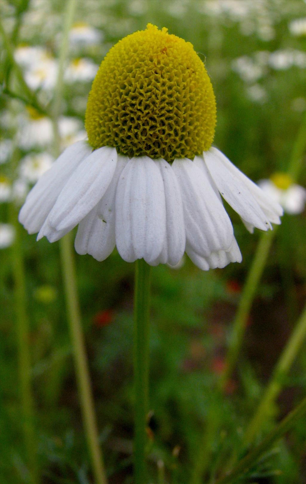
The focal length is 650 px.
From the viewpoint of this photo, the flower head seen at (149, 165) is 1.7in away.
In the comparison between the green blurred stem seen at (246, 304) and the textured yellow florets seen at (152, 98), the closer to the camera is the textured yellow florets.
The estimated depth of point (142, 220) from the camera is 1.6in.
